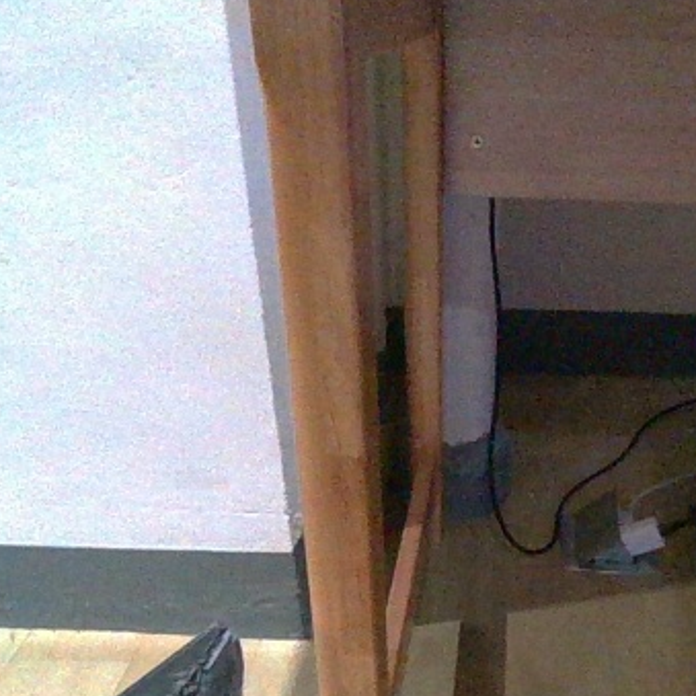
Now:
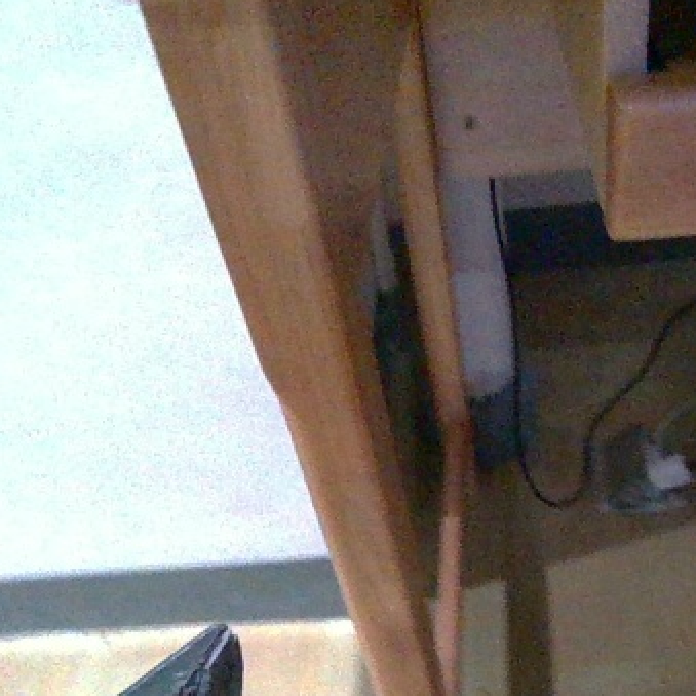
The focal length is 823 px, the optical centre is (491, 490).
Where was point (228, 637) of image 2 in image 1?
on the gripper
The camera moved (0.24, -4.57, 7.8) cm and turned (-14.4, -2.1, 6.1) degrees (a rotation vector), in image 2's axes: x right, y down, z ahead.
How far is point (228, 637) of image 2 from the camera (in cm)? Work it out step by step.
Match in image 1: it moves with the camera, so can't triangulate
Depth ≈ 9.7 cm
